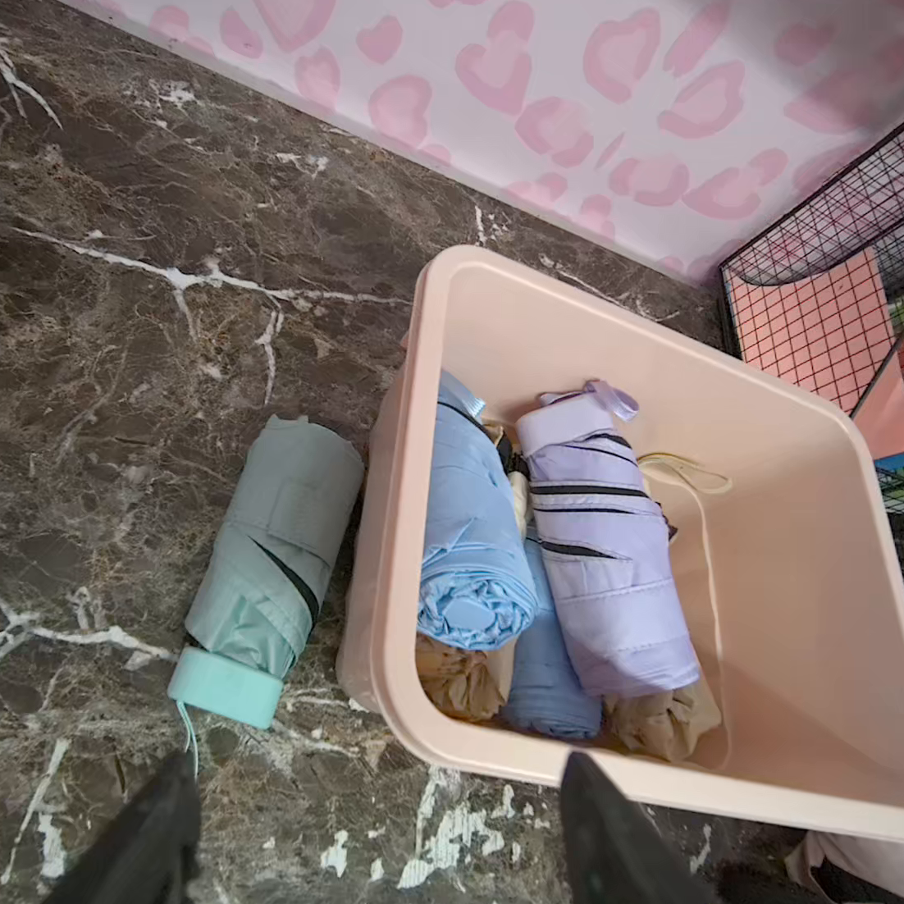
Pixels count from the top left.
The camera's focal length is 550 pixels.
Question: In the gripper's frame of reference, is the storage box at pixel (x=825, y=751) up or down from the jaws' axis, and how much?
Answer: Down 17.2 cm.

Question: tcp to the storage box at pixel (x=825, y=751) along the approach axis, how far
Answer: About 13.7 cm.

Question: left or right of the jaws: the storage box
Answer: Right.

